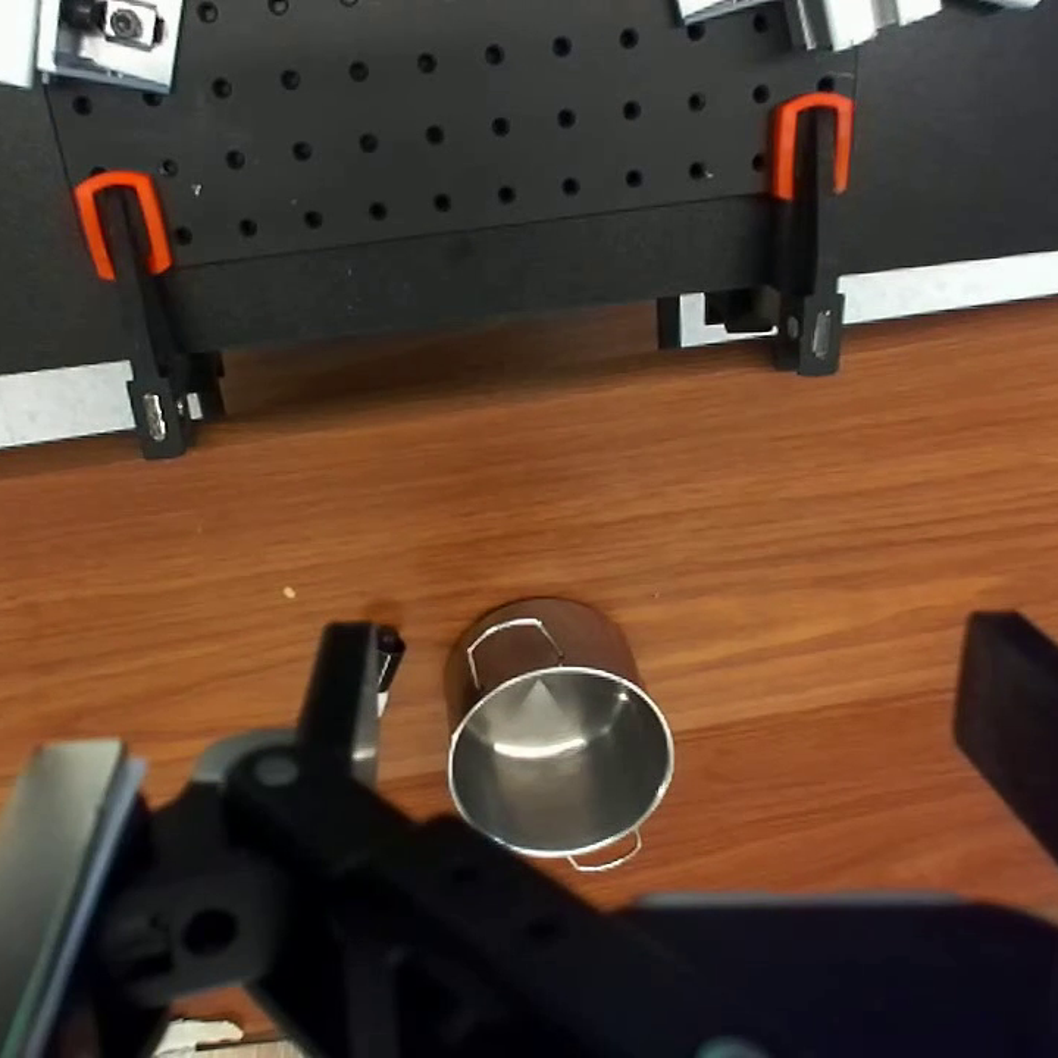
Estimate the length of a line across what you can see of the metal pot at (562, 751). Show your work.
Actual span ≈ 11.1 cm
Opposite edges: (558, 856), (562, 599)
Span in the image = √((562 - 558)² + (856 - 599)²) = 257 px
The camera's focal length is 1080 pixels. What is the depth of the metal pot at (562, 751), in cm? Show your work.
Depth = focal length × actual span / span in the image = 1080 × 11.1 / 257 = 46.6 cm
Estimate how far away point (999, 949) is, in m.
0.091
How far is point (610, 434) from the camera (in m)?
0.460
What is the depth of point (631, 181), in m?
0.435
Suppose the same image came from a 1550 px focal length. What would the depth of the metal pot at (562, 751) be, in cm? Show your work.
Depth = focal length × actual span / span in the image = 1550 × 11.1 / 257 = 66.9 cm
